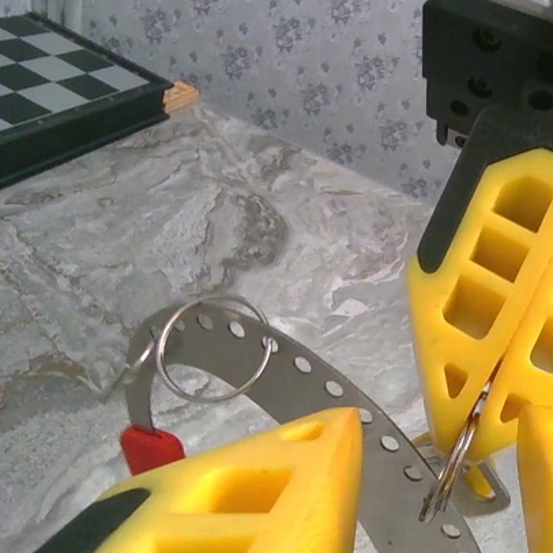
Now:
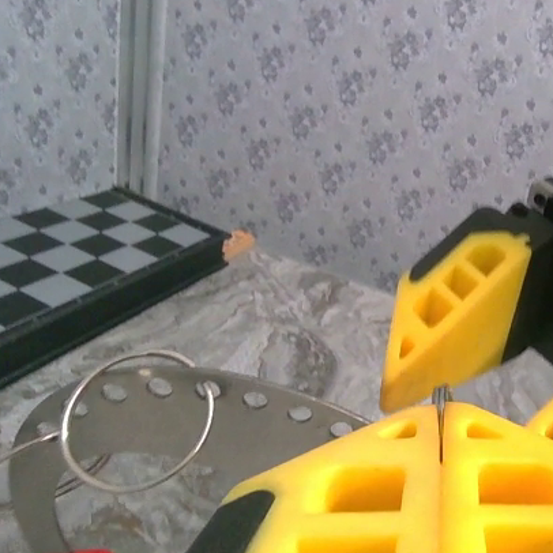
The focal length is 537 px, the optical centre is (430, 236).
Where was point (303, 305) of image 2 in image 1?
[252, 169]
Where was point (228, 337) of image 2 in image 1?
[171, 193]
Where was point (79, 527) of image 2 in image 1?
[16, 372]
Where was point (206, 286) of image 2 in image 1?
[145, 138]
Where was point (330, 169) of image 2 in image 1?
[286, 24]
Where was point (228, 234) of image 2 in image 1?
[169, 83]
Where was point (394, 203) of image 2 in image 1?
[354, 70]
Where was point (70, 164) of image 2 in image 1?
out of view
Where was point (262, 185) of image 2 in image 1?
[207, 34]
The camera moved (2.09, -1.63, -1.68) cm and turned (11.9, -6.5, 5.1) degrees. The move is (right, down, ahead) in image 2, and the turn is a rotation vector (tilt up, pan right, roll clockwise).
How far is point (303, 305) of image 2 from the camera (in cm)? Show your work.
Same point in image 1: (252, 169)
Lens distortion: small
Corrected for the turn = (252, 169) rotated by (-11.9, 6.5, -5.1) degrees = (318, 294)
Disparity in x = 318 − 303 = 15 px
Pixels from centre = 318 − 430 = -112 px
Depth = (focal length × move right − pixels from centre × move ahead) ÷ disparity = (537 × 2.09 − (-112) × (-1.68)) ÷ 15 = (1122.33 − 188.16) ÷ 15 = 934.17 ÷ 15 = 62.3 cm
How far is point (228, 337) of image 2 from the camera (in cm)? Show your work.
Same point in image 1: (171, 193)
Lens distortion: small
Corrected for the turn = (171, 193) rotated by (-11.9, 6.5, -5.1) degrees = (243, 324)
Disparity in x = 243 − 228 = 15 px
Pixels from centre = 243 − 430 = -187 px
Depth = (focal length × move right − pixels from centre × move ahead) ÷ disparity = (537 × 2.09 − (-187) × (-1.68)) ÷ 15 = (1122.33 − 314.16) ÷ 15 = 808.17 ÷ 15 = 53.9 cm
